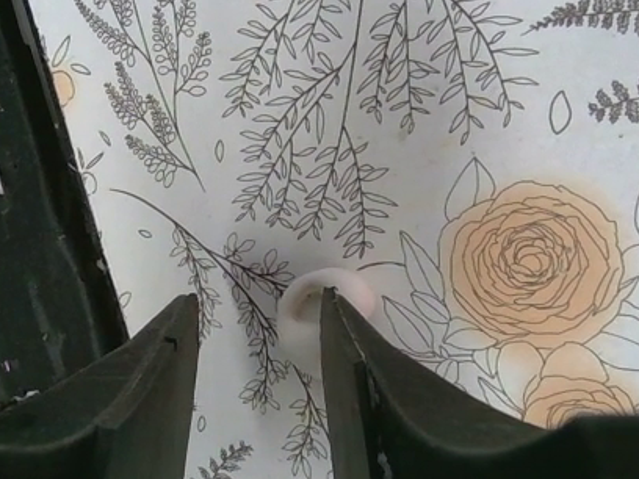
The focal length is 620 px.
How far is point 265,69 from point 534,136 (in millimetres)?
68

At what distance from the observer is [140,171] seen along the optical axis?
0.565 ft

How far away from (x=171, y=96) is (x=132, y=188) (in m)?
0.029

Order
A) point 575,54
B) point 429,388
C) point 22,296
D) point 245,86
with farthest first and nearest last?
1. point 22,296
2. point 245,86
3. point 575,54
4. point 429,388

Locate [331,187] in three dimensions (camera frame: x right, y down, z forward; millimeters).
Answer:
(3, -14, 159)

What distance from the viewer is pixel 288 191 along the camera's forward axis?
16.2 cm

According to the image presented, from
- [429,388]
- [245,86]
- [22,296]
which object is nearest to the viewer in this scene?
[429,388]

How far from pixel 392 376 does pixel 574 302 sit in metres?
0.072

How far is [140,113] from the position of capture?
0.170 m

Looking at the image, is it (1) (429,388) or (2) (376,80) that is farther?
(2) (376,80)

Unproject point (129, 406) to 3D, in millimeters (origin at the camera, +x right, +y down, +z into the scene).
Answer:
(-25, 22, 80)

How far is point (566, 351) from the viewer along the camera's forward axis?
151 millimetres

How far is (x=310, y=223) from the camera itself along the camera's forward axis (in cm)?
16.2

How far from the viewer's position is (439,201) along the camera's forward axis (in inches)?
6.02

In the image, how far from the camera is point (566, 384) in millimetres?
152

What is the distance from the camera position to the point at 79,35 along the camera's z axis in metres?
0.171

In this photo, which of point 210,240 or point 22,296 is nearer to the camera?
point 210,240

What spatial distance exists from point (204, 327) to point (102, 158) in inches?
2.26

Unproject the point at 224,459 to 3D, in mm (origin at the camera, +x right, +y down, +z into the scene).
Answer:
(-28, 64, 179)

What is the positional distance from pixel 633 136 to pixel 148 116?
0.397 feet

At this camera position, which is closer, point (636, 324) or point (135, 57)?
point (636, 324)

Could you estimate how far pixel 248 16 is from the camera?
158 mm
